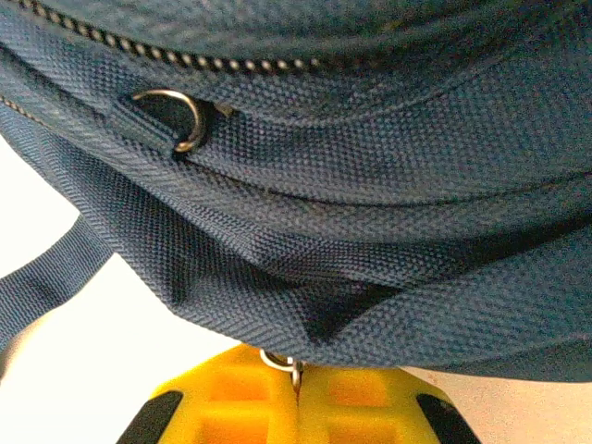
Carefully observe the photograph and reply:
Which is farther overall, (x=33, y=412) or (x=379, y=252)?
(x=33, y=412)

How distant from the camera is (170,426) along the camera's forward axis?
0.054 metres

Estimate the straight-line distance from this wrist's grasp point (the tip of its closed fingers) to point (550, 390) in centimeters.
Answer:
6.9

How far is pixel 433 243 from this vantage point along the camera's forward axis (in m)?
0.067

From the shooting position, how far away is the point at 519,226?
0.063 metres

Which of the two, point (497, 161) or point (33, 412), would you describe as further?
point (33, 412)

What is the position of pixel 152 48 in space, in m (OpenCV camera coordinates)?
(-0.024, -0.029, 0.060)

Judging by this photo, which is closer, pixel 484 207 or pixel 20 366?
pixel 484 207

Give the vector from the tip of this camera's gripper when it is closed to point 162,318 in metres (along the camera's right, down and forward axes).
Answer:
(-0.051, 0.003, 0.043)

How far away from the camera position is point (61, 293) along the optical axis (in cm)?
14.9

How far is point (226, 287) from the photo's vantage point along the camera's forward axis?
73mm

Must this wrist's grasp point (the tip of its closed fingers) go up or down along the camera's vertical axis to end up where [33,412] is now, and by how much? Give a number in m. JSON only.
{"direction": "down", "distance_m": 0.046}

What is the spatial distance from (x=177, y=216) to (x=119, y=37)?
35 millimetres

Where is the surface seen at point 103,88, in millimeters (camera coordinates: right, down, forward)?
(-35, -24, 65)

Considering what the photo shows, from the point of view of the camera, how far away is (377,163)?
6.5 cm

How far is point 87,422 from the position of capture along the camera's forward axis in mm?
142

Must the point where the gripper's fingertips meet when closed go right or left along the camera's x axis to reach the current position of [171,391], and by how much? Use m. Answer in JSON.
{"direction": "left", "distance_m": 0.023}

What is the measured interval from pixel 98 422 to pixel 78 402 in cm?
1.2

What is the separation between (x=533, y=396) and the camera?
0.098 metres

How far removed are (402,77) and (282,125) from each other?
0.022 meters

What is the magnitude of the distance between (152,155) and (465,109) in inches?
2.27

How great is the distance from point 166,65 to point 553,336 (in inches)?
3.07

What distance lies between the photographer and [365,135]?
0.065 meters

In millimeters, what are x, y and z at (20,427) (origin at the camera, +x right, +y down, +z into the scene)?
(-115, 86, 151)

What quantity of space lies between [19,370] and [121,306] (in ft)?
0.197
